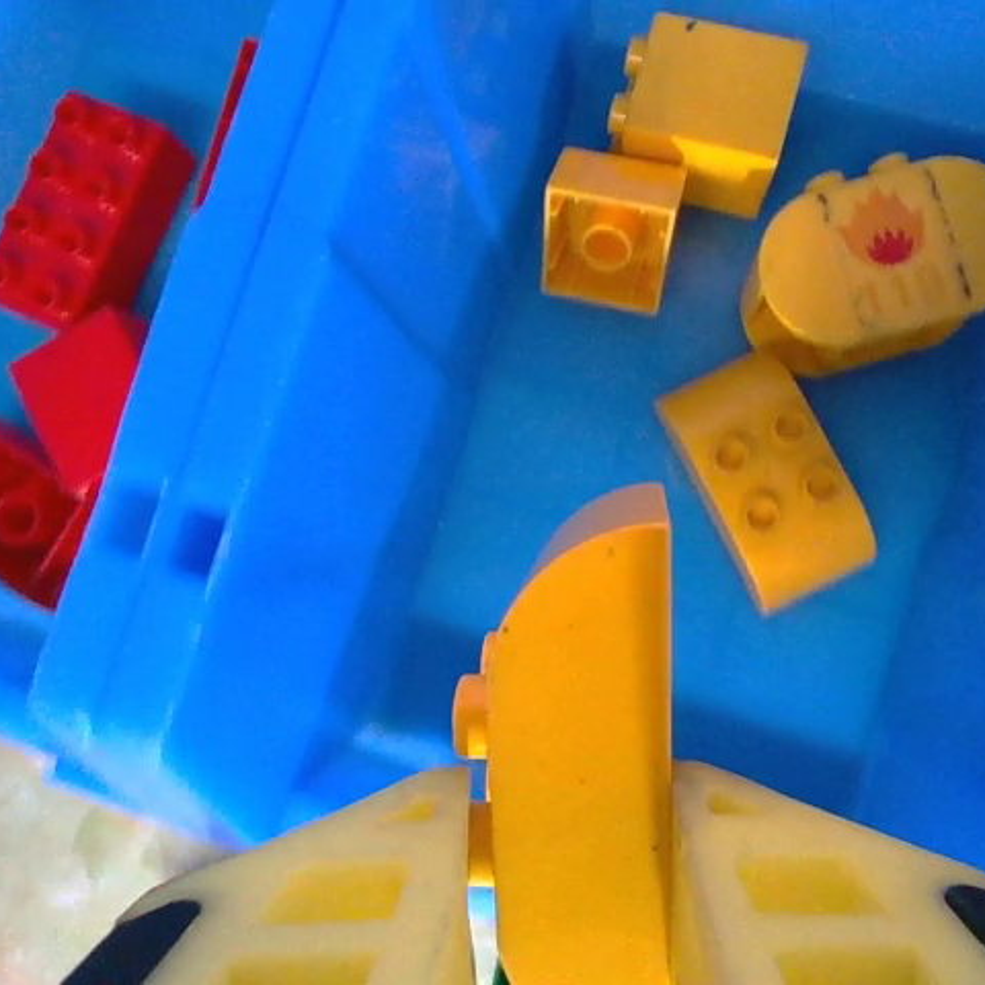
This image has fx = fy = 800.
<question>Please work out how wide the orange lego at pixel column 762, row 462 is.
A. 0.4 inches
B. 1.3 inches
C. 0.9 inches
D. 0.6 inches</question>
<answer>B.</answer>
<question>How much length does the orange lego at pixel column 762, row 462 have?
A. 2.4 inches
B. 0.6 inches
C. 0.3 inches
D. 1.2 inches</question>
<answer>A.</answer>
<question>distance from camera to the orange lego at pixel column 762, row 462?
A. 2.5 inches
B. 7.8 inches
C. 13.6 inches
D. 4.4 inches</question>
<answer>B.</answer>
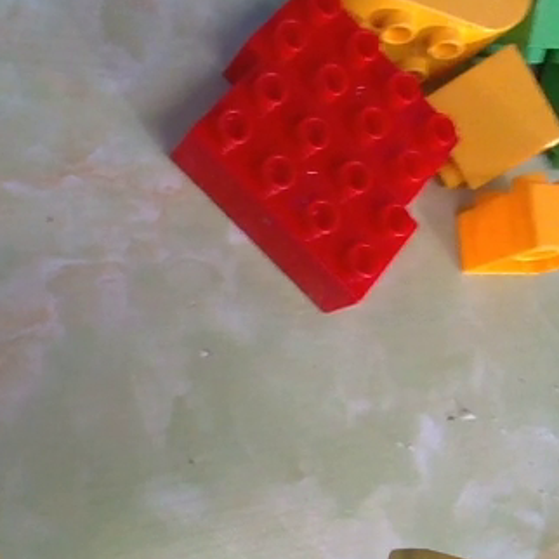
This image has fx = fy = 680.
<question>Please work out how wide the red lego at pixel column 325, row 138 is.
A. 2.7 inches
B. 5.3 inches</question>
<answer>A.</answer>
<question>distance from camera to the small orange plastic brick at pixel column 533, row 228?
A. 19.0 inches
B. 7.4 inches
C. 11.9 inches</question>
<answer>B.</answer>
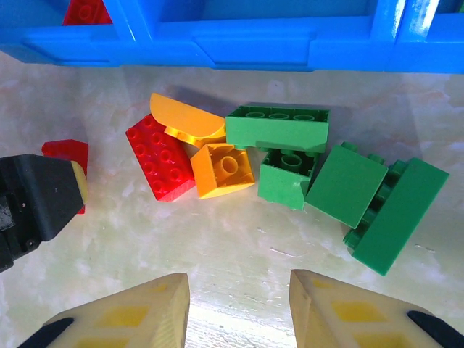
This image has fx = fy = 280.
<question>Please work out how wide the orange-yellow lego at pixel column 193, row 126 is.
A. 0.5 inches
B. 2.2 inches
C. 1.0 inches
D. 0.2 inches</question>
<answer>C.</answer>
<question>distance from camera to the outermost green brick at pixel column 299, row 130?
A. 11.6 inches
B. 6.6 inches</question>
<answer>B.</answer>
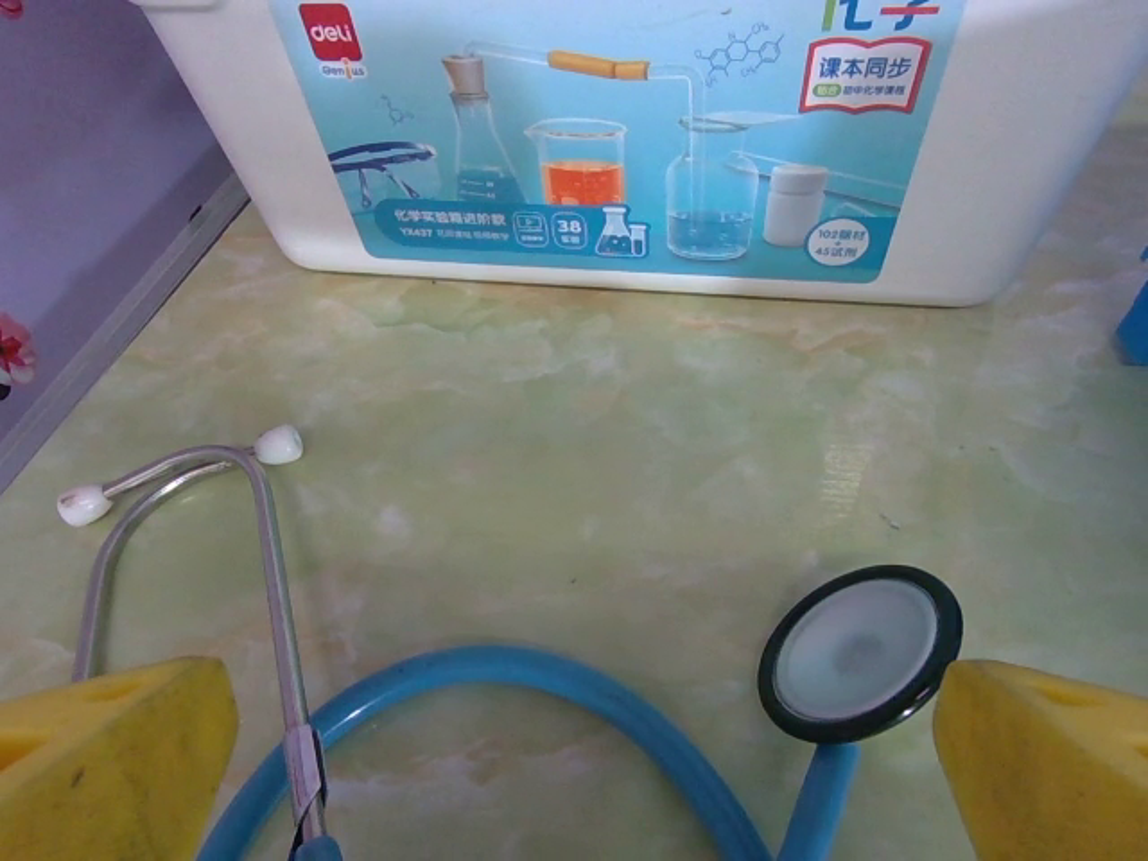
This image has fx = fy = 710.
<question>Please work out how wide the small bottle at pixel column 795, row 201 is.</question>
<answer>0.7 inches</answer>
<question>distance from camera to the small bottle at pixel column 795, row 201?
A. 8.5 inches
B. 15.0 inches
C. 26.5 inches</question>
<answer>A.</answer>
